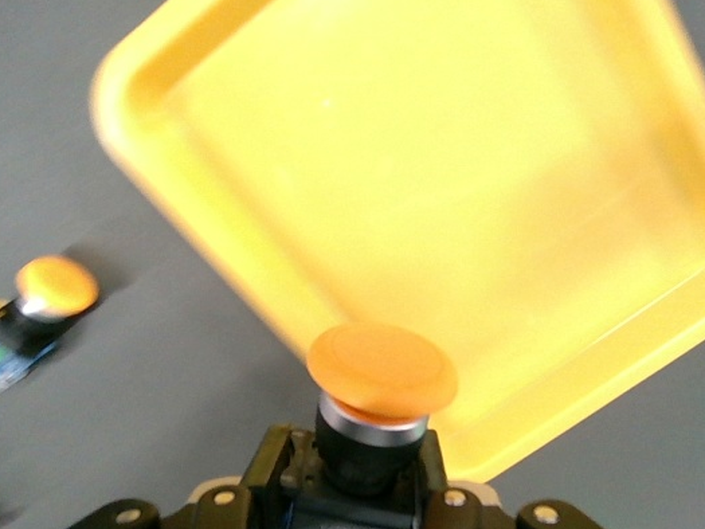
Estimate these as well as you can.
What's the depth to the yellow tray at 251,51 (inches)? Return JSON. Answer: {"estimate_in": 11.0}
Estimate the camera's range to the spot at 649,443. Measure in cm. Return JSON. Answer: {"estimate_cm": 37.5}
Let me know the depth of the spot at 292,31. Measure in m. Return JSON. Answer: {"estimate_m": 0.278}
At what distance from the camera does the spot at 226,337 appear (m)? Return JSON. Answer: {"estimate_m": 0.335}
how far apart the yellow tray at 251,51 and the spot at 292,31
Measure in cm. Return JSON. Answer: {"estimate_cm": 2.4}
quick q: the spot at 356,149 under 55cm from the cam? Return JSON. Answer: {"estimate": true}
